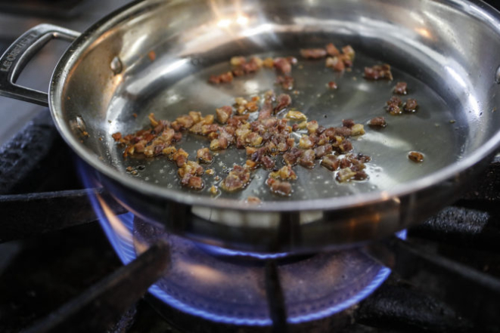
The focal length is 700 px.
[request] To pick up the browned food bit at column 378, row 72, how wide is it across? Use a full sentence.
[reply] The breadth of the browned food bit at column 378, row 72 is about 10 millimeters.
[request] Quick question, how long is the browned food bit at column 378, row 72? Use a full sentence.
[reply] Measured along its longest side, the browned food bit at column 378, row 72 is about 19 millimeters.
[request] Out of the gas burner and the browned food bit at column 378, row 72, which is closer in? Use a full sentence.
[reply] Measured from the camera, the closer of the gas burner and the browned food bit at column 378, row 72 is the gas burner.
[request] The length of the gas burner is what? Use a full sentence.
[reply] The physical length of the gas burner comes to roughly 139 millimeters.
